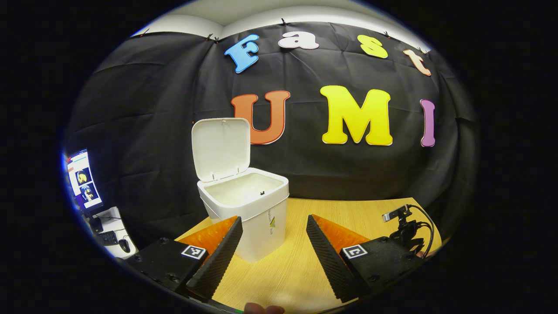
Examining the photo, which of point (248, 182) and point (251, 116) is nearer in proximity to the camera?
point (248, 182)

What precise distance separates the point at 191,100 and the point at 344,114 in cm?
84.0

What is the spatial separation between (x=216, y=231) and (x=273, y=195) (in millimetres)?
213

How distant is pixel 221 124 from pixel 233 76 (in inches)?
20.67

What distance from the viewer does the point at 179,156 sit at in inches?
25.59

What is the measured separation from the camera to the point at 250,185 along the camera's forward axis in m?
0.47

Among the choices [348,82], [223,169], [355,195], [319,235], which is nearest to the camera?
[319,235]

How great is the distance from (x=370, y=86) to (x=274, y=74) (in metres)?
0.48

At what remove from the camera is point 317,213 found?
1.875ft

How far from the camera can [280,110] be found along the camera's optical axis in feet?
2.03

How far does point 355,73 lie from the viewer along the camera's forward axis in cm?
46.8

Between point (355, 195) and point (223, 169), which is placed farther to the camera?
point (355, 195)

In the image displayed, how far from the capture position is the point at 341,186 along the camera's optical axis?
0.63 meters

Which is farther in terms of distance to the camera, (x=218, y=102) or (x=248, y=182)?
(x=218, y=102)

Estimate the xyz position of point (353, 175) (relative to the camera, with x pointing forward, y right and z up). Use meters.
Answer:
(0.599, 0.359, -0.086)

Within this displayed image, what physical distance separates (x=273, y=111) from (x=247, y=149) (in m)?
0.29

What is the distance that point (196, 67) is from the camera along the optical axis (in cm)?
58.9

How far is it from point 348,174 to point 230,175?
0.52 m

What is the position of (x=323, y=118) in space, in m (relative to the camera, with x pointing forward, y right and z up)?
(0.566, 0.196, 0.209)

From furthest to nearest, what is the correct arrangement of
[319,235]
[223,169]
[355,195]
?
1. [355,195]
2. [223,169]
3. [319,235]

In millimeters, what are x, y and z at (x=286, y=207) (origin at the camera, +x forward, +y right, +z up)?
(360, 19, -147)

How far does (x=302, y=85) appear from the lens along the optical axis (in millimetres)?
563

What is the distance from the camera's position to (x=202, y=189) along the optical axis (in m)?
0.29
